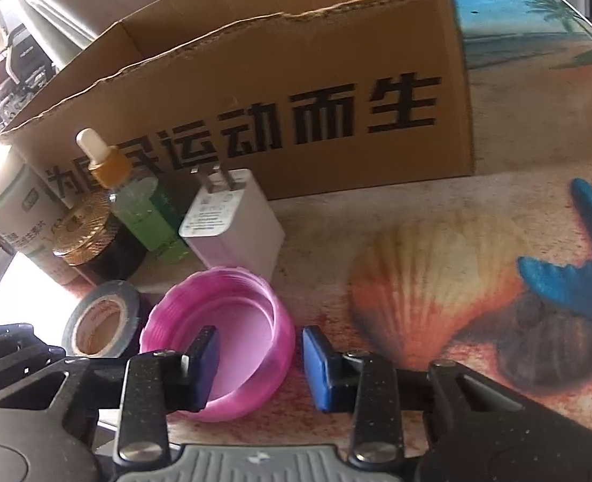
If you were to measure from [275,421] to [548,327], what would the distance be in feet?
0.424

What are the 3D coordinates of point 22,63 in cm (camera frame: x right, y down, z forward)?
(-124.9, -83.7, 140.5)

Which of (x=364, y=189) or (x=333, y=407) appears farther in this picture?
(x=364, y=189)

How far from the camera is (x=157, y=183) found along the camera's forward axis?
229 millimetres

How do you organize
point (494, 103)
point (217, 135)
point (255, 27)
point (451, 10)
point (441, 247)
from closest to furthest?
point (451, 10) → point (255, 27) → point (441, 247) → point (217, 135) → point (494, 103)

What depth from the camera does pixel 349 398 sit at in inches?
3.61

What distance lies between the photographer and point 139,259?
0.879 feet

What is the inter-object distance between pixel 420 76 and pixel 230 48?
9.0 centimetres

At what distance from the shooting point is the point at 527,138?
0.725ft

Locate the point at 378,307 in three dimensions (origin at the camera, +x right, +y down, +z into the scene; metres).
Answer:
(0.039, 0.031, 0.185)

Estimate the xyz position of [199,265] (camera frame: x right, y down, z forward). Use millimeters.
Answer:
(-62, 16, 251)

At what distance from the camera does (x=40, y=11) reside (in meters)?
1.064

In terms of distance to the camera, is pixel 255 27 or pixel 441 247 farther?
pixel 441 247

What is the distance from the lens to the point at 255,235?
20.8 centimetres

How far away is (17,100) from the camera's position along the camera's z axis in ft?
4.817

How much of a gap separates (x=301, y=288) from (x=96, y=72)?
311mm

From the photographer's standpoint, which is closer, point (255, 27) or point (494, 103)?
point (255, 27)

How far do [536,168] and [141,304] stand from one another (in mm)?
248

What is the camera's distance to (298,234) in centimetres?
23.3

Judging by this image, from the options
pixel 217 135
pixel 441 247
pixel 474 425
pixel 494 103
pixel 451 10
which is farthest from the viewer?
pixel 494 103

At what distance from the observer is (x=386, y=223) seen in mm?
217

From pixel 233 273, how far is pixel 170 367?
0.084m
